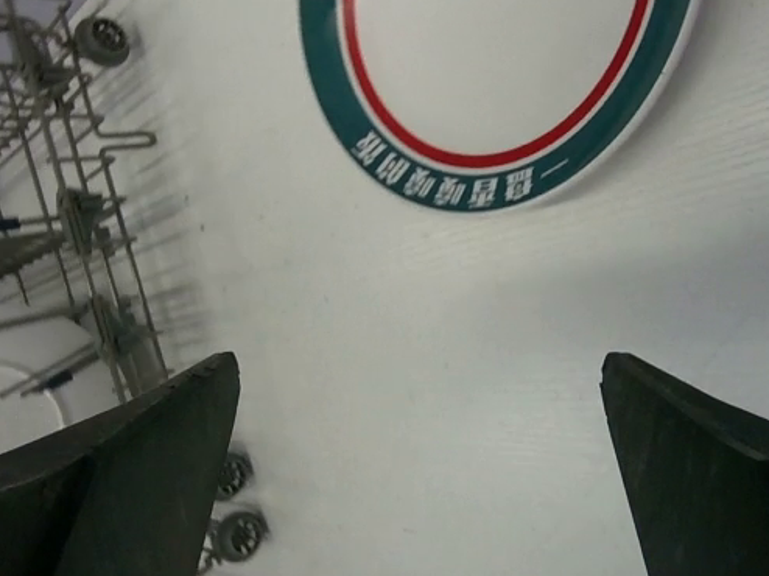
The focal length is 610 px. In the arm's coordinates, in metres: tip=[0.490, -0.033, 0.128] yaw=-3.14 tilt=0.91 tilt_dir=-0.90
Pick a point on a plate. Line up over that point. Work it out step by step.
Plate: pixel (491, 39)
Going straight down, the gripper lands at: (626, 282)
Gap right in the image ≈ -0.063 m
Gap up in the image ≈ 0.104 m
Image right, in the arm's axes = (cos(yaw), sin(yaw)) = (cos(-3.14), sin(-3.14)) = (-1.000, -0.002)
Image up, in the arm's axes = (-sin(yaw), cos(yaw)) = (0.002, -1.000)
Move = gap right * image right + gap up * image up = -0.063 * (-1.000, -0.002) + 0.104 * (0.002, -1.000) = (0.063, -0.104) m
Goal = tip + move = (0.490, -0.033) + (0.063, -0.104) = (0.553, -0.137) m
Distance to move = sqrt(0.063^2 + (-0.104)^2) = 0.122 m
Lined up before the move (within 0.02 m)? 0.122 >= 0.02, so no
